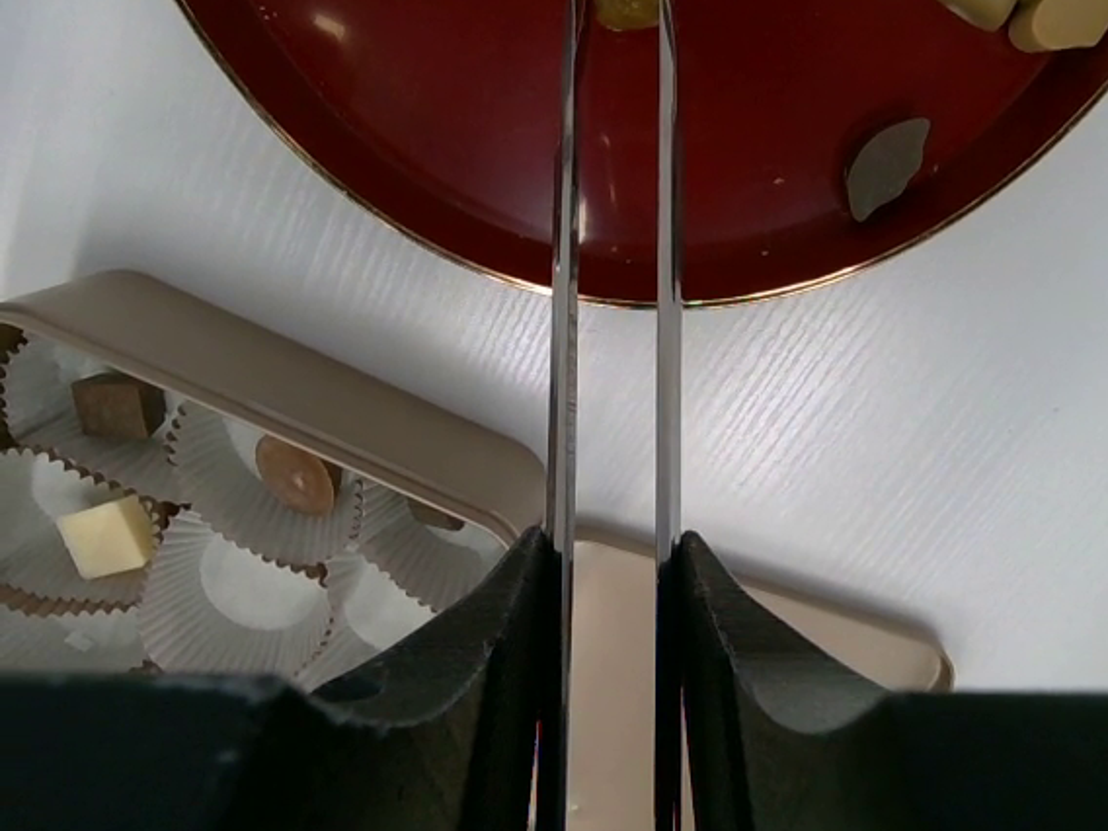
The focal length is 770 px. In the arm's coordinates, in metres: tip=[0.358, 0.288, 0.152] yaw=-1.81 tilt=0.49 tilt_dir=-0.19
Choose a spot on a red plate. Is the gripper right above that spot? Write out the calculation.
Red plate: at (414, 90)
Spot straight below the gripper: (629, 357)
Offset right in the picture ≈ -0.067 m
Offset up in the picture ≈ 0.086 m
Picture right, in the arm's axes = (cos(yaw), sin(yaw)) = (cos(-1.81), sin(-1.81)) = (-0.237, -0.972)
Picture up, in the arm's axes = (-sin(yaw), cos(yaw)) = (0.972, -0.237)
Move = offset right × picture right + offset up × picture up = -0.067 × (-0.237, -0.972) + 0.086 × (0.972, -0.237) = (0.099, 0.045) m
Goal = tip + move = (0.358, 0.288) + (0.099, 0.045) = (0.457, 0.333) m
Length of the move = √(0.099² + 0.045²) = 0.109 m
Lined up (within 0.02 m)? 0.109 ≥ 0.02, so no
